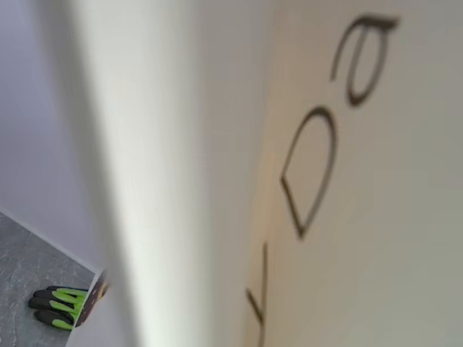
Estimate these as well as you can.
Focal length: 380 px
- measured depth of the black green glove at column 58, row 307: 0.65m
